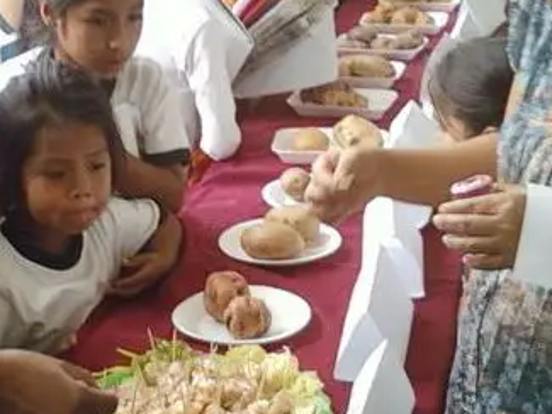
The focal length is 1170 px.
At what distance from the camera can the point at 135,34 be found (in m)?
1.89

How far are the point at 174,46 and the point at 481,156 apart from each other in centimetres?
90

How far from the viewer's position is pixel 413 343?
5.06 ft

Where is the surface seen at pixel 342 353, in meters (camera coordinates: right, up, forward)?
(0.07, -0.16, 1.34)

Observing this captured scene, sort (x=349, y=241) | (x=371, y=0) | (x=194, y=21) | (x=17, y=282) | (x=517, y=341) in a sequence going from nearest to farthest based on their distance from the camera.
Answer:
(x=517, y=341), (x=17, y=282), (x=349, y=241), (x=194, y=21), (x=371, y=0)

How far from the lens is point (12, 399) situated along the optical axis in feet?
3.54

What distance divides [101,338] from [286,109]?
1068 mm

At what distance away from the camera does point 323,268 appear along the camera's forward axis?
68.2 inches

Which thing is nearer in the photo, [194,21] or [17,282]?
[17,282]

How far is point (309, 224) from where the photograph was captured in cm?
179

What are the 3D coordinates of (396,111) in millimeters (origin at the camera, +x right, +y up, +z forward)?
(260, 208, 2540)

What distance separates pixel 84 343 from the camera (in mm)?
1520

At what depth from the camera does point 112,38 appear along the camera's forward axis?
1.85 metres

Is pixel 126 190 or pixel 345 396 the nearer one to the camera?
pixel 345 396

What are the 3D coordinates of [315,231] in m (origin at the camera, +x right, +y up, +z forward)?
(0.06, -0.04, 1.80)

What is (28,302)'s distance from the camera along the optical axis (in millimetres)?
1494

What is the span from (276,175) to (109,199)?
1.85 feet

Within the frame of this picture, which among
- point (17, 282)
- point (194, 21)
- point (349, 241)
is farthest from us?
point (194, 21)

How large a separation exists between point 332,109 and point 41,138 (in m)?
1.02

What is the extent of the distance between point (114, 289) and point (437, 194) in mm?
478

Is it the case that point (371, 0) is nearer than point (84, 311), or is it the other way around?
point (84, 311)

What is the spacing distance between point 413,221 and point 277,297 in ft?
0.81

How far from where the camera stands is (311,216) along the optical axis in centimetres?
178
